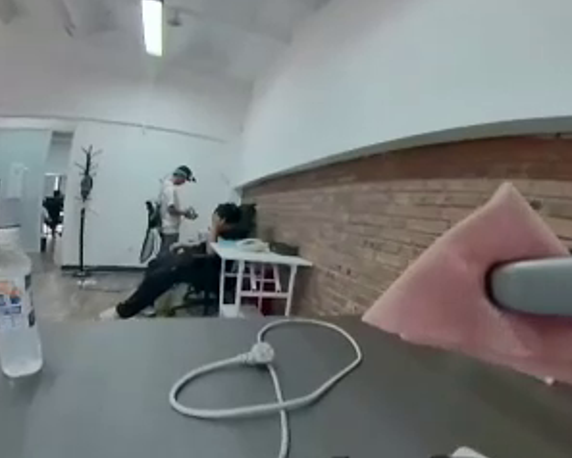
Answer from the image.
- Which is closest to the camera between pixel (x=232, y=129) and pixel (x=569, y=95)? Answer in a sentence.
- Depth-wise, of pixel (x=232, y=129) and pixel (x=569, y=95), the nearer is pixel (x=569, y=95).
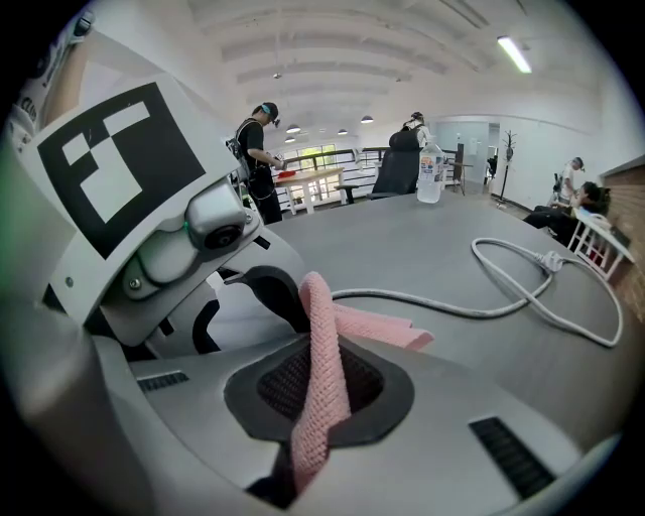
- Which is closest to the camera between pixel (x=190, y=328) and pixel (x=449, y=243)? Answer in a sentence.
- Depth-wise, of pixel (x=190, y=328) and pixel (x=449, y=243), the nearer is pixel (x=190, y=328).
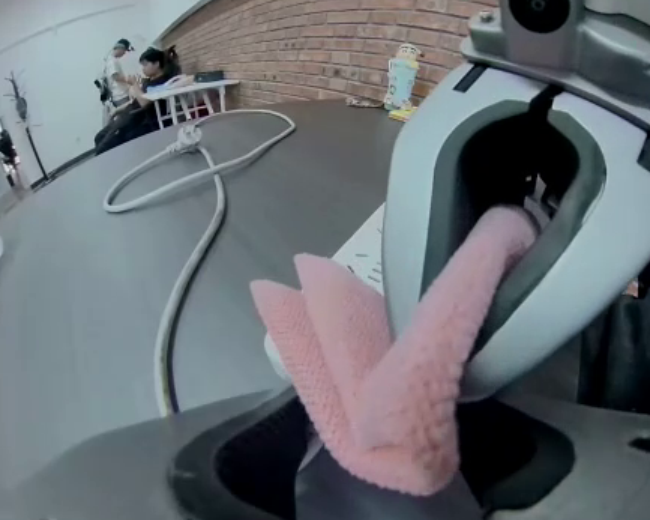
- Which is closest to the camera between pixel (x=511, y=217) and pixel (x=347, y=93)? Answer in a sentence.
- Depth-wise, of pixel (x=511, y=217) and pixel (x=347, y=93), the nearer is pixel (x=511, y=217).
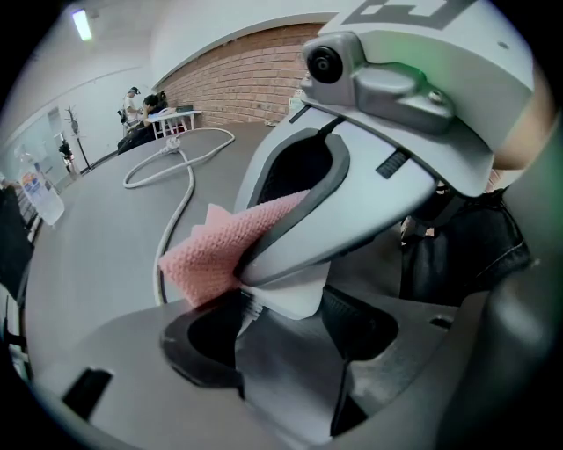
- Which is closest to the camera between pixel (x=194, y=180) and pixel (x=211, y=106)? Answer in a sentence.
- Depth-wise, of pixel (x=194, y=180) and pixel (x=211, y=106), the nearer is pixel (x=194, y=180).
